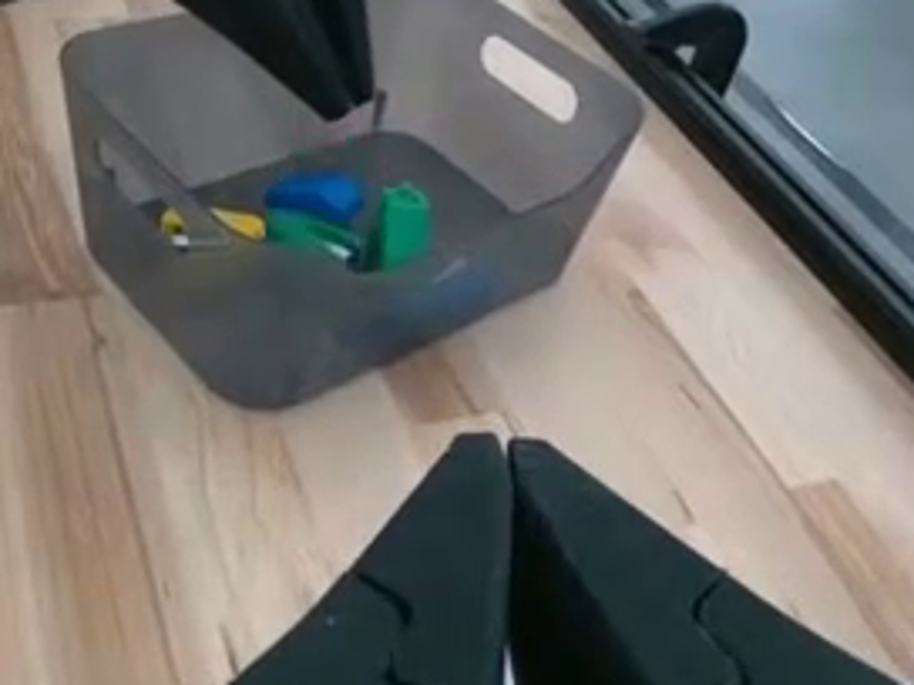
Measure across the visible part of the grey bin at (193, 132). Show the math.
Actual size ≈ 21.4 cm
Opposite edges: (90, 238), (637, 130)
Size in the image = √((637 - 90)² + (238 - 130)²) = 558 px
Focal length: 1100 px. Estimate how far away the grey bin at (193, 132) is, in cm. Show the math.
Depth = focal length · actual size / size in the image = 1100 · 21.4 / 558 = 42.2 cm
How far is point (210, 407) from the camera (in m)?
0.379
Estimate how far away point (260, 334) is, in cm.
36.0
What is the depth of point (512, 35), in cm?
47.9
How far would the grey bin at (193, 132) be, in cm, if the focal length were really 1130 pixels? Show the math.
Depth = focal length · actual size / size in the image = 1130 · 21.4 / 558 = 43.3 cm
